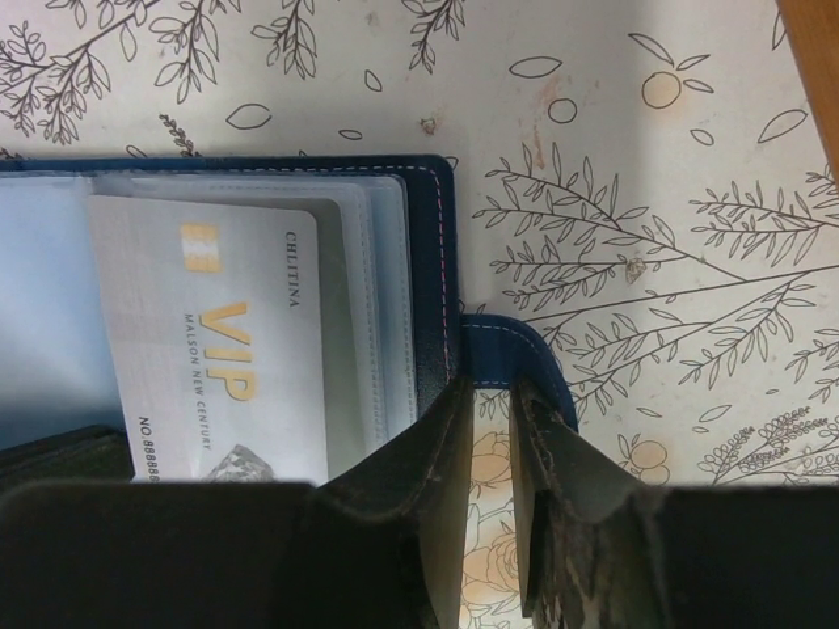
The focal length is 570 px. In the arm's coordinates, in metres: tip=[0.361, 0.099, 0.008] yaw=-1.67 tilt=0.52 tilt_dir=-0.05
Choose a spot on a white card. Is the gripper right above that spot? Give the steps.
White card: pixel (207, 267)
Where the gripper would land: (490, 384)
Offset right in the picture ≈ -0.065 m
Offset up in the picture ≈ 0.036 m
Picture right, in the arm's axes = (cos(yaw), sin(yaw)) = (cos(-1.67), sin(-1.67)) = (-0.099, -0.995)
Picture up, in the arm's axes = (-sin(yaw), cos(yaw)) = (0.995, -0.099)
Move = offset right * picture right + offset up * picture up = -0.065 * (-0.099, -0.995) + 0.036 * (0.995, -0.099) = (0.042, 0.061) m
Target = tip + move = (0.361, 0.099) + (0.042, 0.061) = (0.403, 0.160) m
Distance to move = sqrt(0.042^2 + 0.061^2) = 0.074 m
Lined up (within 0.02 m)? 0.074 >= 0.02, so no
